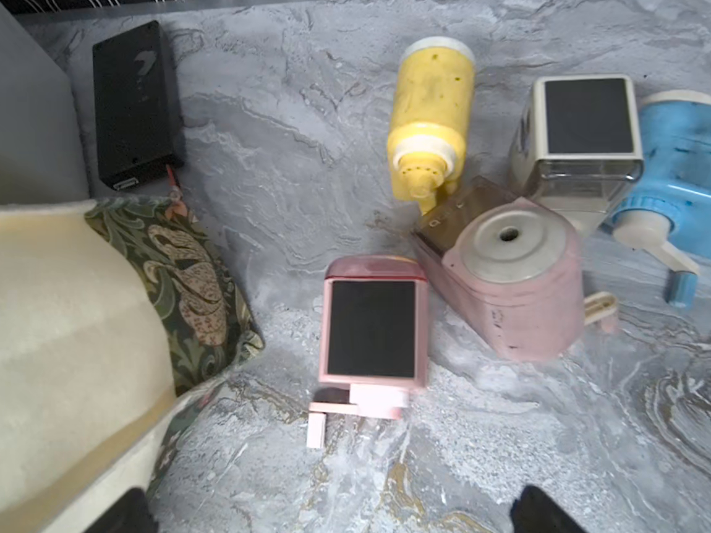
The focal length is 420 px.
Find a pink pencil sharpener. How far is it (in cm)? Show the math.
Position in the image: (376, 289)
Opposite edges: (321, 349), (427, 356)
Size in pixels = √((427 - 321)² + (356 - 349)²) = 106 px
True size ≈ 5.2 cm
Depth = focal length · true size / size in pixels = 420 · 5.2 / 106 = 20.6 cm
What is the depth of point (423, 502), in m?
0.25
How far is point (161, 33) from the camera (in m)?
0.39
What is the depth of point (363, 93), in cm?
34.8
